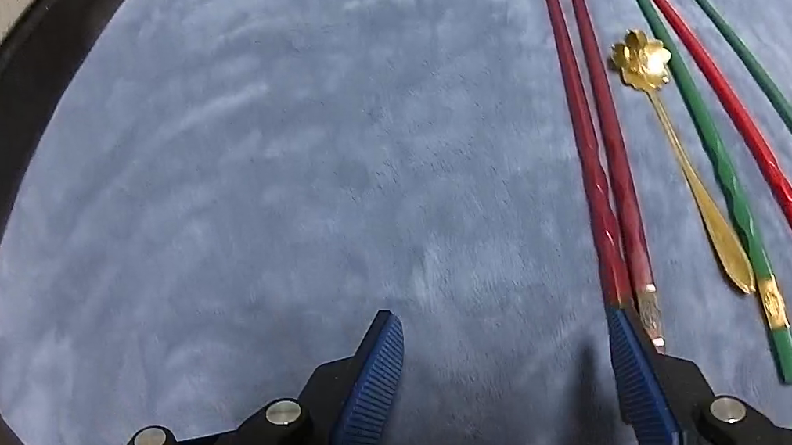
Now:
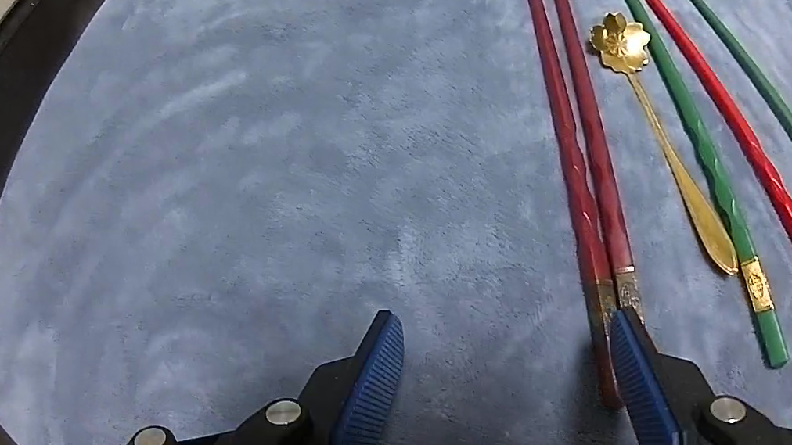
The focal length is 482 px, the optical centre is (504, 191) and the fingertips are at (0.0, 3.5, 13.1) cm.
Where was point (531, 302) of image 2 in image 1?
[554, 320]
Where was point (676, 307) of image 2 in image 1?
[695, 325]
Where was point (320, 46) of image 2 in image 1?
[341, 59]
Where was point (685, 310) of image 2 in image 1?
[703, 329]
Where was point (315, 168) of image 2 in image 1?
[339, 184]
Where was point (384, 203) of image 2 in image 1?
[409, 220]
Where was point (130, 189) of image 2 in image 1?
[149, 200]
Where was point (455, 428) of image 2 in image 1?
out of view
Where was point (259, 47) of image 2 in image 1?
[280, 58]
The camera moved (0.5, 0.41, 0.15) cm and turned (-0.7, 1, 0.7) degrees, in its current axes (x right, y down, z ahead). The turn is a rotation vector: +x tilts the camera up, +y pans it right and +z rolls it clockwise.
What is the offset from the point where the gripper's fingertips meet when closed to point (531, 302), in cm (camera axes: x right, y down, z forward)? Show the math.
Same point in image 1: (554, 320)
Lens distortion: small
Corrected for the turn = (554, 320) rotated by (0.7, -1, -0.7) degrees = (547, 313)
Parallax in x = 547 − 531 = 16 px
Pixels from centre = 547 − 504 = 43 px
Depth = (focal length × move right − pixels from centre × move ahead) / parallax = (482 × 0.5 − 43 × 0.15) / 16 = (241 − 6.45) / 16 = 234.55 / 16 = 14.7 cm
Right of the camera = (x − centre x) × depth / focal length = (531 − 504) × 14.7 / 482 = 0.8 cm
Down from the camera = (y − centre y) × depth / focal length = (302 − 191) × 14.7 / 482 = 3.4 cm
From the fingertips = (right, down, depth) − fingertips = (0.8, 3.4, 14.7) − (0.0, 3.5, 13.1) = (0.8, -0.1, 1.6) cm
Between the fingers? no
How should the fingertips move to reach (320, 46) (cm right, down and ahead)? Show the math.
Same point in image 1: (341, 59)
Lens distortion: too large to triangulate
Depth ≈ 18.7 cm
Right of the camera ≈ -7.8 cm
Down from the camera ≈ -6.2 cm
From the fingertips = (right, down, depth) − fingertips = (-7.8, -6.2, 18.7) − (0.0, 3.5, 13.1) = (-7.8, -9.7, 5.6) cm
Between the fingers? no
